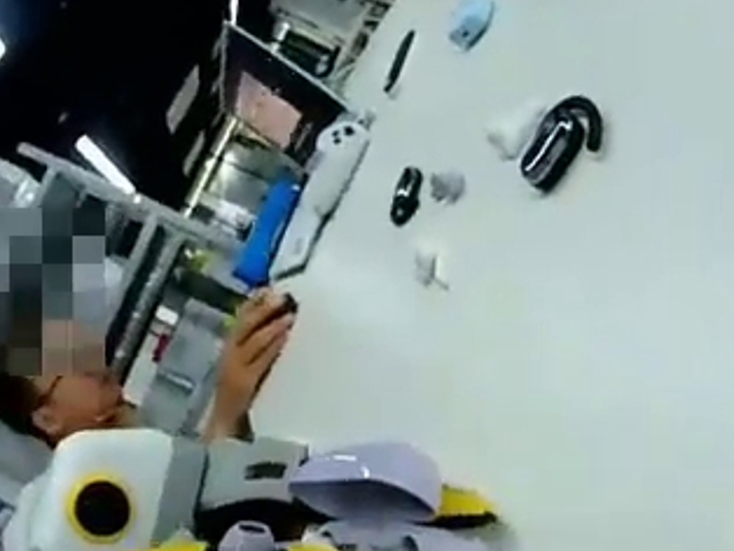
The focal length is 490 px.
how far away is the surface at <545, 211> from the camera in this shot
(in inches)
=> Close to 7.2 inches.
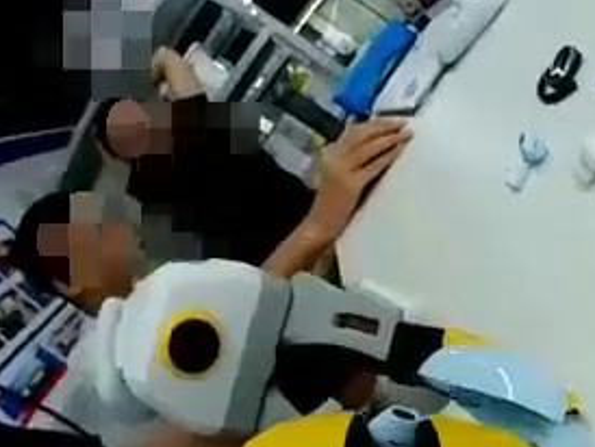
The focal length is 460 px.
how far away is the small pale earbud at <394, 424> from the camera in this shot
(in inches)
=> Close to 4.5 inches.
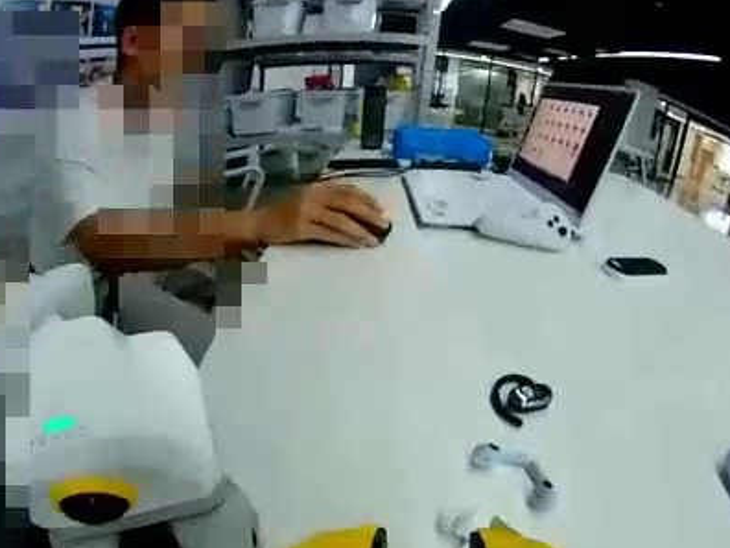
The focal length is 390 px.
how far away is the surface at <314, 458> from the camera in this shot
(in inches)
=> Close to 8.0 inches.
